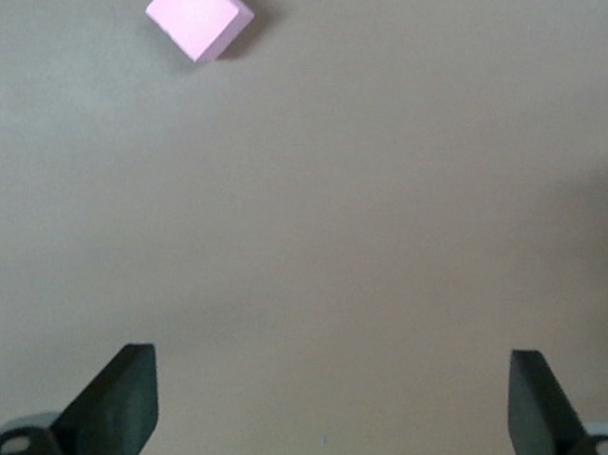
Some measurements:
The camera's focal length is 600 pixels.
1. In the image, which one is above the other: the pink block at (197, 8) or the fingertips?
the pink block at (197, 8)
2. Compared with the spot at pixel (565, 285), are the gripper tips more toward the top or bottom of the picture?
bottom
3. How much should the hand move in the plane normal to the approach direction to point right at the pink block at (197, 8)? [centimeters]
14.1 left, 15.6 up
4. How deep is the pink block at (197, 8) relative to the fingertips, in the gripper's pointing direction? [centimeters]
36.8
